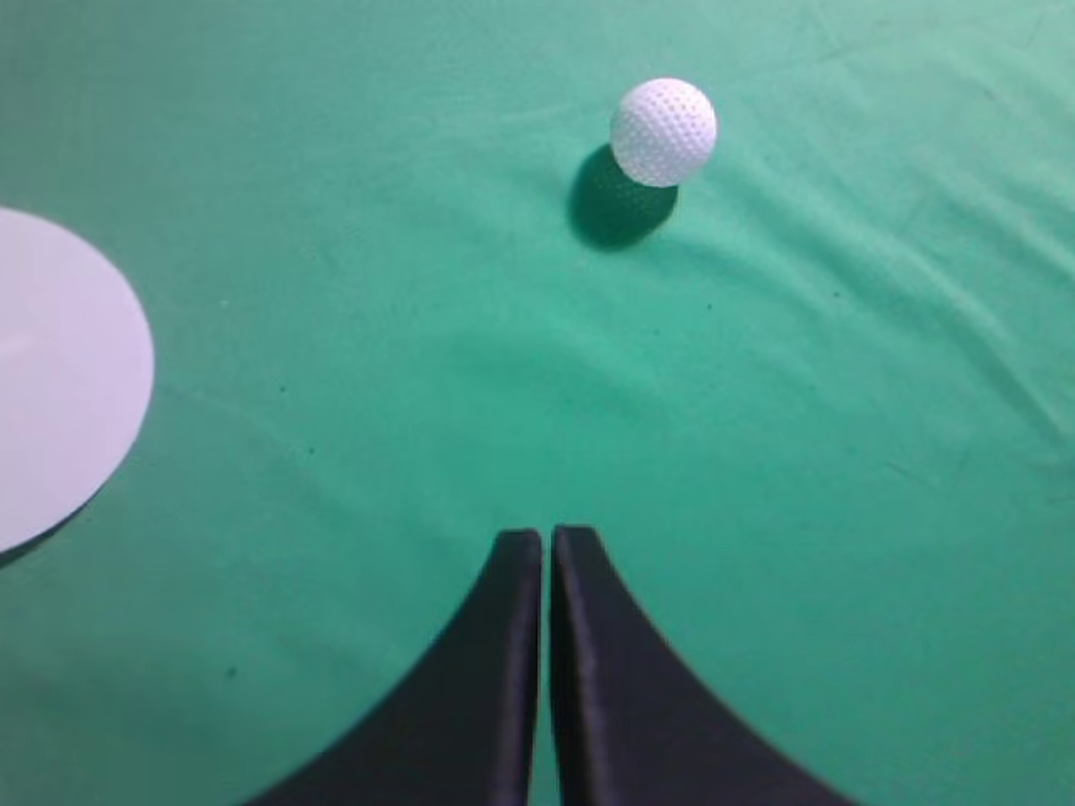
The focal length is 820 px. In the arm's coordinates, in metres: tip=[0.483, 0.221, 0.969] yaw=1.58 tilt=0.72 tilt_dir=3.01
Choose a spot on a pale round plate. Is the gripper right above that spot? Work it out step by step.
Pale round plate: at (52, 395)
Where the gripper would land: (485, 638)
Error right in the image: about -0.143 m
Error up in the image: about 0.073 m
Image right, in the arm's axes = (cos(yaw), sin(yaw)) = (cos(1.58), sin(1.58)) = (-0.009, 1.000)
Image up, in the arm's axes = (-sin(yaw), cos(yaw)) = (-1.000, -0.009)
Move = error right * image right + error up * image up = -0.143 * (-0.009, 1.000) + 0.073 * (-1.000, -0.009) = (-0.072, -0.144) m
New position = tip + move = (0.483, 0.221) + (-0.072, -0.144) = (0.411, 0.077) m
Distance to move = sqrt((-0.072)^2 + (-0.144)^2) = 0.161 m
Lined up (within 0.02 m)? 0.161 >= 0.02, so no
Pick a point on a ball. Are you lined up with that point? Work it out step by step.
Ball: at (664, 130)
Where the gripper would land: (485, 638)
Error right in the image: about 0.057 m
Error up in the image: about 0.172 m
Image right, in the arm's axes = (cos(yaw), sin(yaw)) = (cos(1.58), sin(1.58)) = (-0.009, 1.000)
Image up, in the arm's axes = (-sin(yaw), cos(yaw)) = (-1.000, -0.009)
Move = error right * image right + error up * image up = 0.057 * (-0.009, 1.000) + 0.172 * (-1.000, -0.009) = (-0.173, 0.055) m
New position = tip + move = (0.483, 0.221) + (-0.173, 0.055) = (0.310, 0.276) m
Distance to move = sqrt((-0.173)^2 + 0.055^2) = 0.182 m
Lined up (within 0.02 m)? 0.182 >= 0.02, so no
